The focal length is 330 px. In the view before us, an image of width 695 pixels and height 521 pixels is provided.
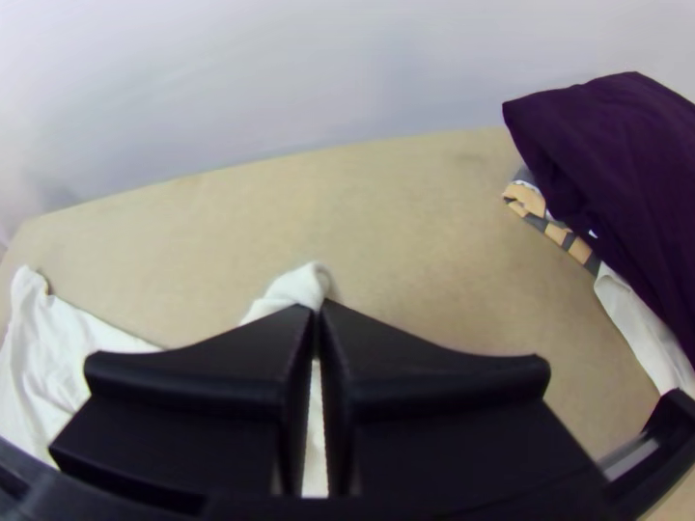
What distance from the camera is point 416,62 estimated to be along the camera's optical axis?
12.53 inches

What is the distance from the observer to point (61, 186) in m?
0.50

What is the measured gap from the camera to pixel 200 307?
0.837 feet

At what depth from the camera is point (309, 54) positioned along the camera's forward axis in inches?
12.43

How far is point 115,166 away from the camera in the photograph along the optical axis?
45.7 centimetres

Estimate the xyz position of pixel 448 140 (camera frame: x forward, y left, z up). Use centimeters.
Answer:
(28.7, -9.7, 11.0)

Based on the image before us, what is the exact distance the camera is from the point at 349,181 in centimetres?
28.9

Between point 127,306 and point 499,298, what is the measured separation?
323 mm

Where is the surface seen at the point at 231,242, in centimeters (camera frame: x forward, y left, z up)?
(28.4, 10.4, 1.5)

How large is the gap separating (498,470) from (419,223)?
0.23 metres

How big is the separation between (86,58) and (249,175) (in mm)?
312

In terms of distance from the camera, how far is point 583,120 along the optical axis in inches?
6.53

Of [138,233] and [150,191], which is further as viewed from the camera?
[150,191]

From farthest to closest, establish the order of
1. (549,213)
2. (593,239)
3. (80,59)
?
(80,59) > (549,213) > (593,239)

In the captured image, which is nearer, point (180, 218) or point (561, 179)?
point (561, 179)

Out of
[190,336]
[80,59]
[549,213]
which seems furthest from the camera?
[80,59]

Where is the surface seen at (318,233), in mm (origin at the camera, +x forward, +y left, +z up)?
(267, 24, 22)

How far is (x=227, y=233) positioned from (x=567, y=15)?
448 mm

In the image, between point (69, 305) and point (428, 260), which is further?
point (69, 305)

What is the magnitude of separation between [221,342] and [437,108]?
1.279ft

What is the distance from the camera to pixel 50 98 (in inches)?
12.68

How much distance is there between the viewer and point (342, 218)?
26.8 cm

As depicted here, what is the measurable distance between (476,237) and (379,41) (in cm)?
23.6
